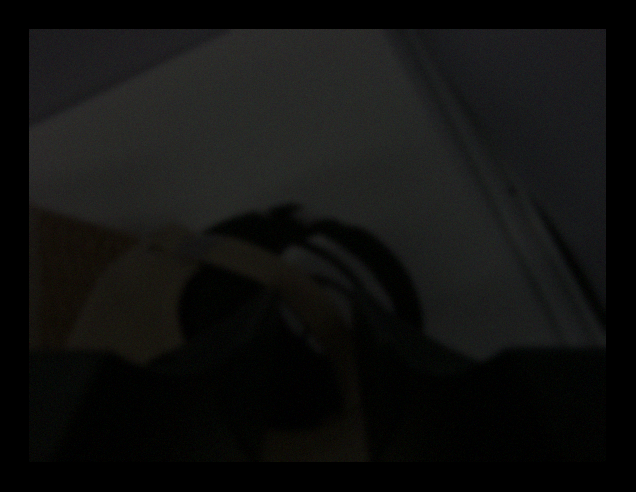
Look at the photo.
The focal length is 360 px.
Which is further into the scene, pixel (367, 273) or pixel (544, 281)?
Pixel (544, 281)
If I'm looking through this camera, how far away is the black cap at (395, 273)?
171 mm
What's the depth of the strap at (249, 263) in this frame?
160 mm
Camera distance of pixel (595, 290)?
379 mm
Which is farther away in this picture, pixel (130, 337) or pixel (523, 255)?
Pixel (523, 255)
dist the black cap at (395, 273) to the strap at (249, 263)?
69 mm
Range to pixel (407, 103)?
406 mm
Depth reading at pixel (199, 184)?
429 mm
